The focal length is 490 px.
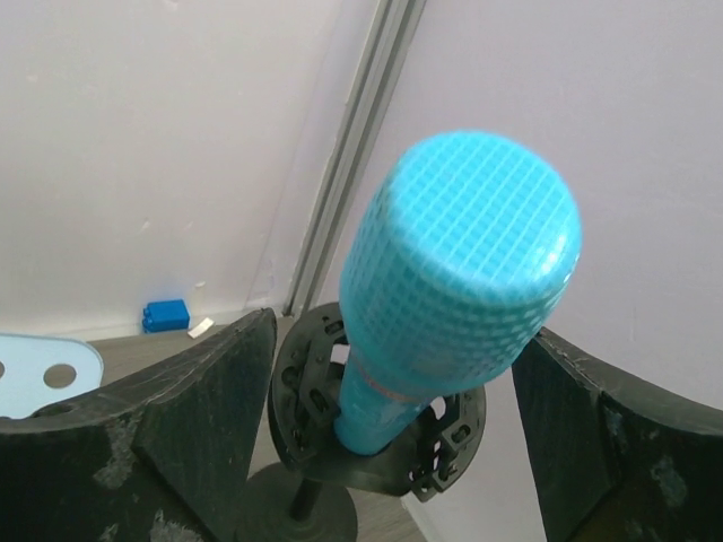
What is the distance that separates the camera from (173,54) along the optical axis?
42.4cm

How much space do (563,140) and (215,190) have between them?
345 millimetres

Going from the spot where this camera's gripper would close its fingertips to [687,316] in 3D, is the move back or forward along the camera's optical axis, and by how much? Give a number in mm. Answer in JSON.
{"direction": "forward", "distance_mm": 143}

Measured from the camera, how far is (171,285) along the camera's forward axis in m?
0.57

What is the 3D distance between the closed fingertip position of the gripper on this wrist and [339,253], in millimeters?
467

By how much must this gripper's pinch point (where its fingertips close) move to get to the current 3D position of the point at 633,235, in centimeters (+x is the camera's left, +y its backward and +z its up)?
(-17.6, -16.9, 4.1)

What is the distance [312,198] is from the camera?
0.59 meters

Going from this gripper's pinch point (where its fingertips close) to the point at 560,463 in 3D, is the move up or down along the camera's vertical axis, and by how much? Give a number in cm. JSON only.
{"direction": "down", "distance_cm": 2.4}

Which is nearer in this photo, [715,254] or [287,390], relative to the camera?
[287,390]

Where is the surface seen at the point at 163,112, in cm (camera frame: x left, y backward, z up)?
(17.6, -44.8, 14.1)

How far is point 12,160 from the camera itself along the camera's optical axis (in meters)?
0.41

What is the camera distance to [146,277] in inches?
21.40

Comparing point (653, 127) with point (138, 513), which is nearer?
point (138, 513)

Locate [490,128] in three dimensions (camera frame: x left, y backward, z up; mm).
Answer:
(-111, -412, 123)

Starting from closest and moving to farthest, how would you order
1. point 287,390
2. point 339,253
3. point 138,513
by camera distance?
point 138,513 < point 287,390 < point 339,253

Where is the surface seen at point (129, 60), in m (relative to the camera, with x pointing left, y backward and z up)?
(0.188, -0.411, 0.172)

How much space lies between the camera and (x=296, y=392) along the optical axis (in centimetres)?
21.9

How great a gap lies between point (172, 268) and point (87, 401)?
0.50 metres

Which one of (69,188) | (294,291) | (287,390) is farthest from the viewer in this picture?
(294,291)

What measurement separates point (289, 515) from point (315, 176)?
0.35 metres

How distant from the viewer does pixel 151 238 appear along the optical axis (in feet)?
1.70

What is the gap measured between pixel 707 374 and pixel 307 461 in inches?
9.78

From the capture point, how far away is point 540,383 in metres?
0.12

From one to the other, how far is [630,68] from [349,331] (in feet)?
1.01

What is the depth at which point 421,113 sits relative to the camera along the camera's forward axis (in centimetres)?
48.0

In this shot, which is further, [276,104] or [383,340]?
[276,104]

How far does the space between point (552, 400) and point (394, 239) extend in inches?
2.22
